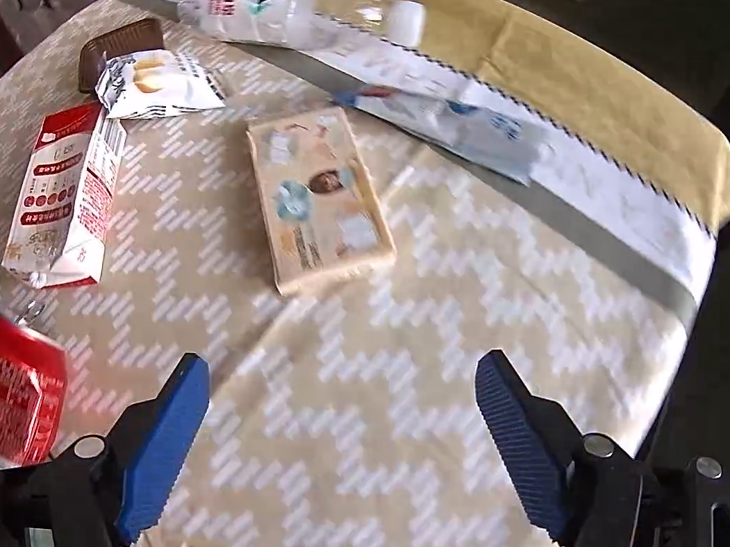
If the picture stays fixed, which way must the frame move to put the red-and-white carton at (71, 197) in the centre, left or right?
left

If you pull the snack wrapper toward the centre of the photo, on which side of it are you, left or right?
right

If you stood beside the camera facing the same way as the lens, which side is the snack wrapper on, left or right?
left

